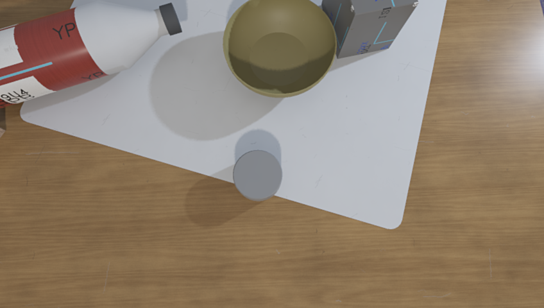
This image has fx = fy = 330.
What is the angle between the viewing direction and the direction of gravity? 13 deg
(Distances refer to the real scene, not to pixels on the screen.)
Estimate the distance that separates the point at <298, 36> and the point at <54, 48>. 243 mm
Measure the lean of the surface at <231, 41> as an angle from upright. 30 deg
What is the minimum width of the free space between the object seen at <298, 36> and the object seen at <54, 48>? 46 mm
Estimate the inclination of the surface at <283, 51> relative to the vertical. 90 deg
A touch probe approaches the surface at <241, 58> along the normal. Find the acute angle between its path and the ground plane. 52 deg
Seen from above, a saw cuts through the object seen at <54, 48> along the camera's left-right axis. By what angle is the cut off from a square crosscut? 69 deg
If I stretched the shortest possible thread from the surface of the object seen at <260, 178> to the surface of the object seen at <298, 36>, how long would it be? 54 mm
